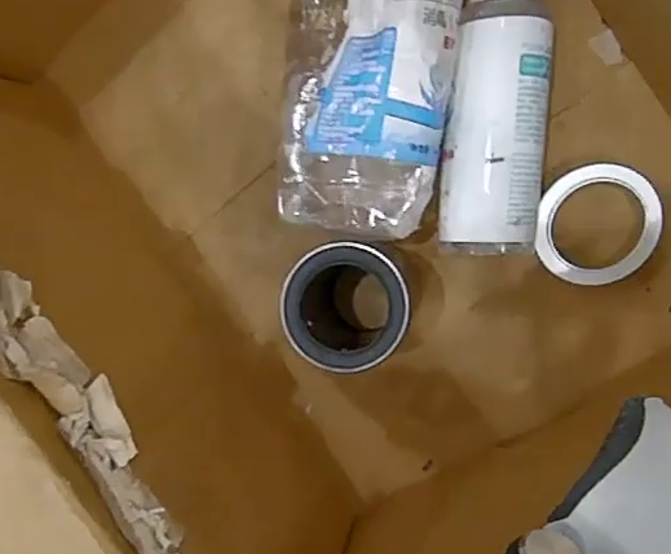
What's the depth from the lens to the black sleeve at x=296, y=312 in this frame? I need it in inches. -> 9.8 inches
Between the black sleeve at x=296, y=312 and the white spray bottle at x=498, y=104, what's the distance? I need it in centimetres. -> 11.2 centimetres
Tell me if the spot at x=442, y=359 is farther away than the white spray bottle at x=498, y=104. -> yes
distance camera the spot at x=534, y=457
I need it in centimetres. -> 27.2 centimetres
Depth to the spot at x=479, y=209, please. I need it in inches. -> 10.2 inches
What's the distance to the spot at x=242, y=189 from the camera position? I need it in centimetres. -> 31.8 centimetres
